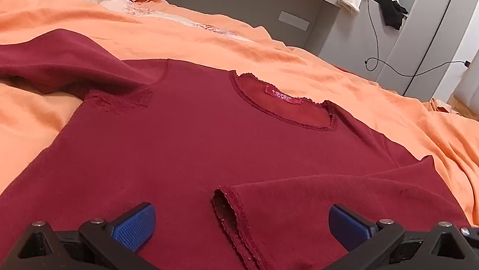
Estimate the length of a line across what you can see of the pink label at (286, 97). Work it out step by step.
True size ≈ 5.8 cm
Endpoints: (265, 88), (300, 103)
Size in pixels = √((300 - 265)² + (103 - 88)²) = 38 px
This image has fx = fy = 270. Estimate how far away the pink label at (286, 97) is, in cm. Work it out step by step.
Distance from the camera = focal length × true size / size in pixels = 270 × 5.8 / 38 = 41.2 cm
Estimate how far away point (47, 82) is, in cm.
20.7
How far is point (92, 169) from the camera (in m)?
0.15
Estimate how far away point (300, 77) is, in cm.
49.2
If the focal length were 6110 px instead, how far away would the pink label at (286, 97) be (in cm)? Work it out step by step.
Distance from the camera = focal length × true size / size in pixels = 6110 × 5.8 / 38 = 932.6 cm
